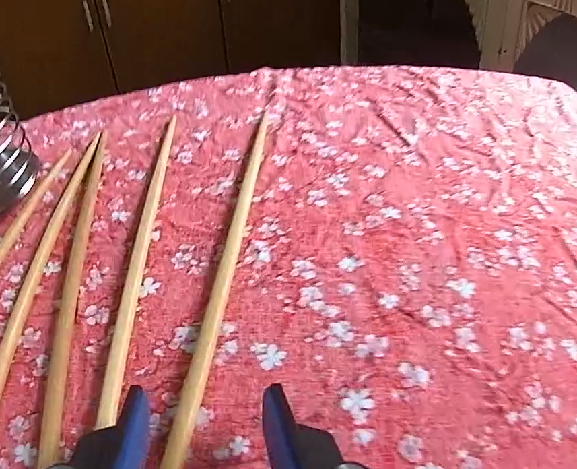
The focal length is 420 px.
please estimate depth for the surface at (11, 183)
The surface at (11, 183) sits about 209 mm away.
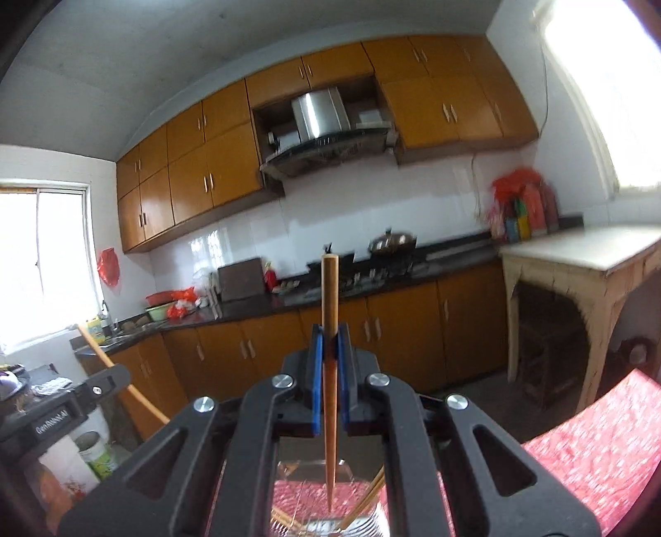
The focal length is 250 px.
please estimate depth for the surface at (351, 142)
The surface at (351, 142) sits about 1391 mm away.
